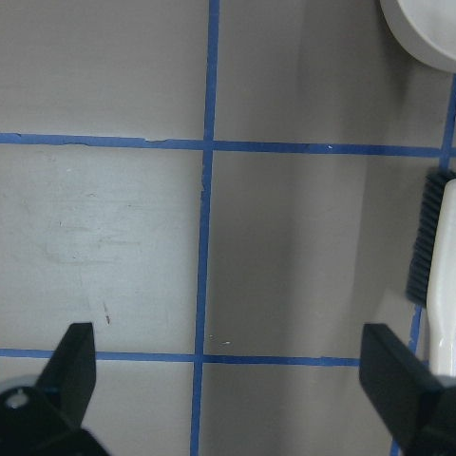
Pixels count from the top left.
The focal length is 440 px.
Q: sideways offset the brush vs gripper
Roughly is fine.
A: right by 0.21 m
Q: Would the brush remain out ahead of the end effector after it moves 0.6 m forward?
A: no
